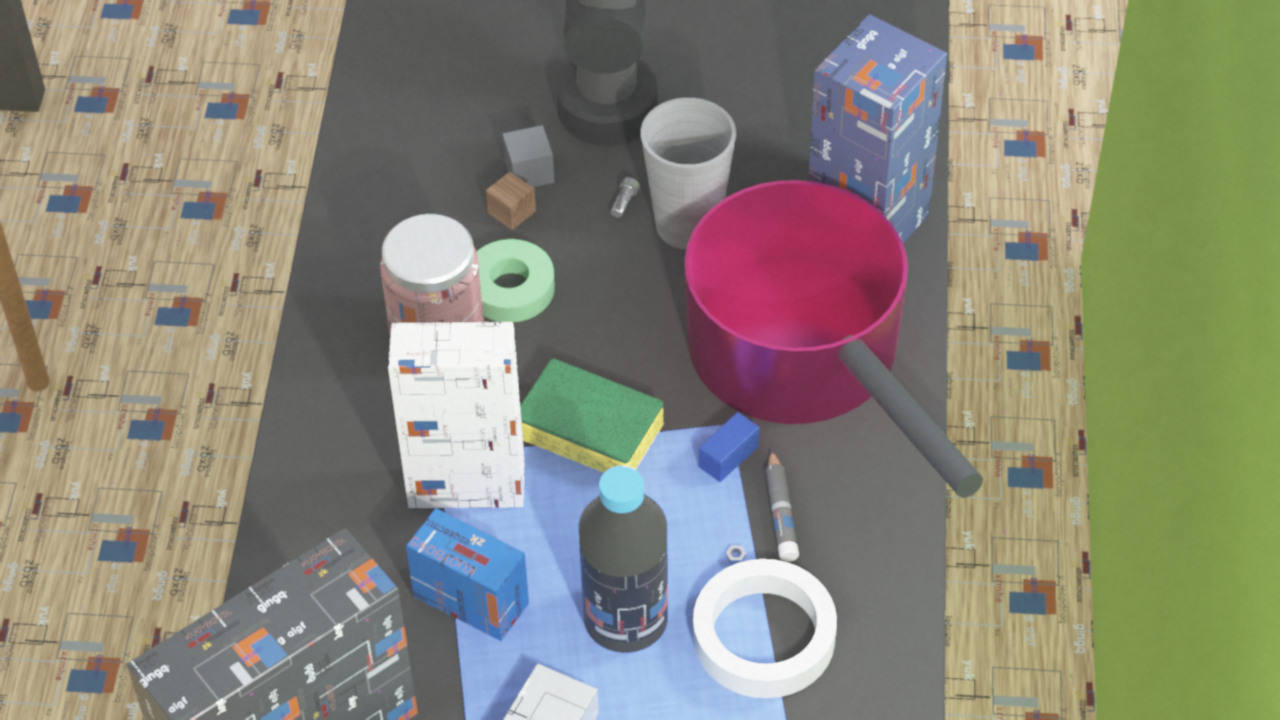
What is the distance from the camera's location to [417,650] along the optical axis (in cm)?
192.9

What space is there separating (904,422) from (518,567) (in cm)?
29.7

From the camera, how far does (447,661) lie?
6.308 feet

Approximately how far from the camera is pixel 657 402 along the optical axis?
2.02 m

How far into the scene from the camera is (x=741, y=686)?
1891 mm

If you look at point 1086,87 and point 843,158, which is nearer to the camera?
point 843,158

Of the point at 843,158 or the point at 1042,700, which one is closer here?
the point at 843,158

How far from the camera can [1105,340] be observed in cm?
306.0

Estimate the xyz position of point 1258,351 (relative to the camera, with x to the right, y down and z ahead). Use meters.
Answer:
(0.478, -0.007, 2.052)

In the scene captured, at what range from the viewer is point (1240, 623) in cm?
206.9

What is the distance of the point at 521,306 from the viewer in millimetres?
2102

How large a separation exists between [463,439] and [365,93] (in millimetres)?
456

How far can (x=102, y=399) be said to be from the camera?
3254mm

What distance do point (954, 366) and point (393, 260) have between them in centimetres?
138.8

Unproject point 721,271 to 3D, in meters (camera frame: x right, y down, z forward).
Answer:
(0.065, -0.071, 2.123)

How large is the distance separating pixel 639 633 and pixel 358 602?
0.28m

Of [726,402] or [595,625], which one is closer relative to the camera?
[595,625]
